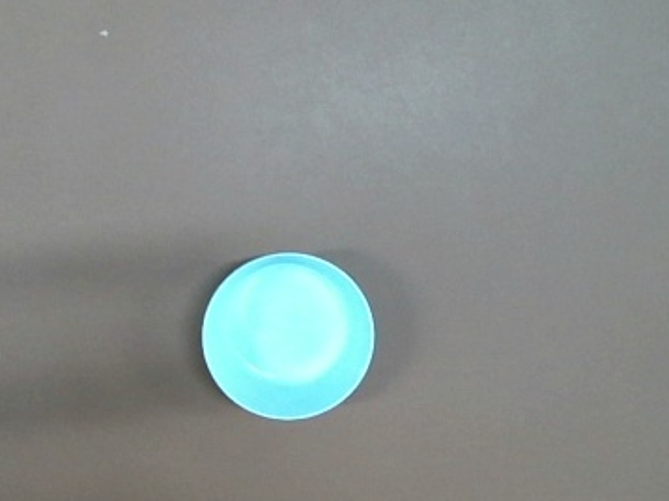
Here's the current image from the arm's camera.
Checking: how far is pixel (x=668, y=268) from my camera right now? Answer in centimeters.
Answer: 56.6
Range to pixel (x=236, y=178)? Answer in centimeters.
Answer: 52.9
Tell me the distance from the viewpoint to the blue bowl seen at (x=288, y=337). Answer in centimeters.
Answer: 54.6
In this picture, how far from the camera is pixel (x=612, y=337)? Answer in centimeters.
Answer: 56.9
i need the depth for pixel (x=589, y=128)
Answer in centimeters.
Answer: 54.7
how far away is pixel (x=197, y=249) from the camera in this shot
Answer in centimeters.
Answer: 53.3
How far away does pixel (x=570, y=281) sit from the point where this was shot? Answer in centimeters.
Answer: 56.1
